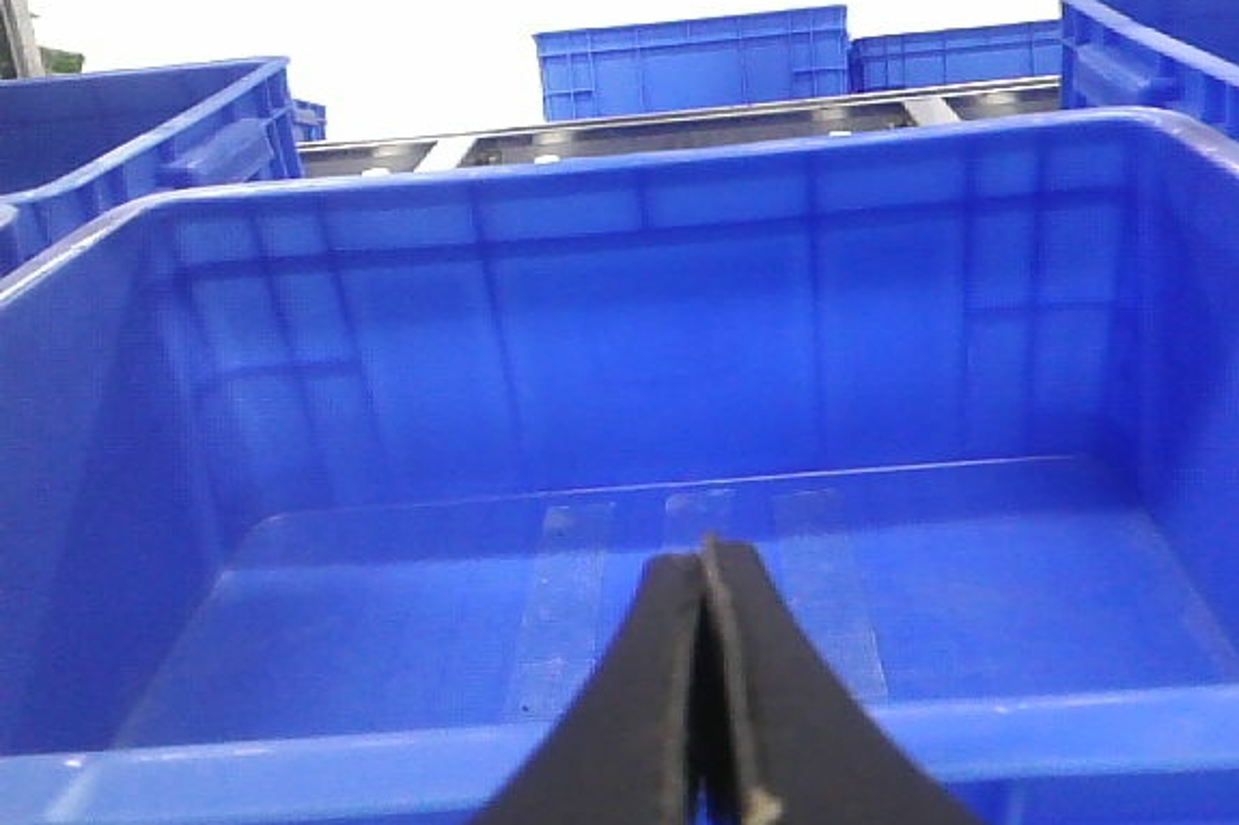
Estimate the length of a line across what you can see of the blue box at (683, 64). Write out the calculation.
Actual size ≈ 42.7 cm
Edges: (541, 78), (848, 49)
Apparent size = √((848 − 541)² + (78 − 49)²) = 308 px
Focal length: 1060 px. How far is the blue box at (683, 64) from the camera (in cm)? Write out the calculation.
Depth = focal length × actual size ÷ apparent size = 1060 × 42.7 ÷ 308 = 147.0 cm
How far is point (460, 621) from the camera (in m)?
0.430
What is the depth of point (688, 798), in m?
0.073
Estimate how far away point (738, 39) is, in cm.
146.7
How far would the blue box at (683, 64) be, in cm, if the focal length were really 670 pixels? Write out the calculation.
Depth = focal length × actual size ÷ apparent size = 670 × 42.7 ÷ 308 = 92.9 cm
